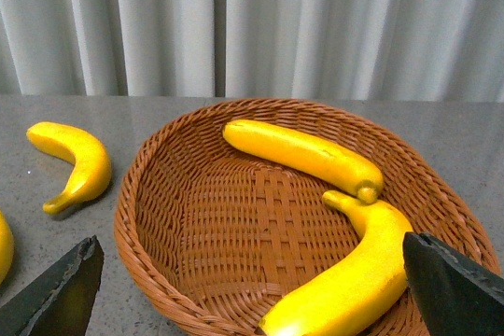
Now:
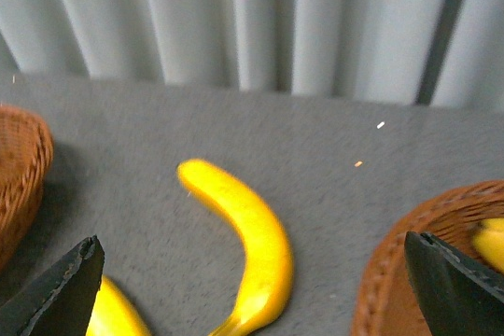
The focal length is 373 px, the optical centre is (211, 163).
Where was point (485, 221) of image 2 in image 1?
[229, 122]
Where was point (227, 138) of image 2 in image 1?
[72, 120]
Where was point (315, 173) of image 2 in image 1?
[138, 132]
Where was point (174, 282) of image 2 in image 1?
[19, 194]
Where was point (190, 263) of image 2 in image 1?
[34, 183]
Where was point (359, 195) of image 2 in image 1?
hidden
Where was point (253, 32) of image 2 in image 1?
[90, 42]
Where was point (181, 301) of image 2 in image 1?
[25, 202]
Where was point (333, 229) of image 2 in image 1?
hidden
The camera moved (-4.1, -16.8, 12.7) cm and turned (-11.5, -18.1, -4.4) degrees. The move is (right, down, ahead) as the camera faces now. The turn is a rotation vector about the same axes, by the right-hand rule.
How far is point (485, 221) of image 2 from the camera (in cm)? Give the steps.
Match in image 1: (229, 122)
Lens distortion: small
Corrected for the turn = (229, 122) rotated by (11.5, 18.1, 4.4) degrees = (364, 44)
Parallax in y = 44 - 221 = -177 px
Pixels from centre = 44 - 163 = -119 px
Depth = (focal length * move down - pixels from centre * move ahead) / parallax = (373 * (-16.8) - (-119) * 12.7) / (-177) = (-6266.4 - (-1511.3)) / (-177) = -4755.1 / (-177) = 26.9 cm
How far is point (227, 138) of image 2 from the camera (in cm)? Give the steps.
Match in image 1: (72, 120)
Lens distortion: small
Corrected for the turn = (72, 120) rotated by (11.5, 18.1, 4.4) degrees = (199, 40)
Parallax in y = 40 - 138 = -98 px
Pixels from centre = 40 - 163 = -123 px
Depth = (focal length * move down - pixels from centre * move ahead) / parallax = (373 * (-16.8) - (-123) * 12.7) / (-98) = (-6266.4 - (-1562.1)) / (-98) = -4704.3 / (-98) = 48.0 cm
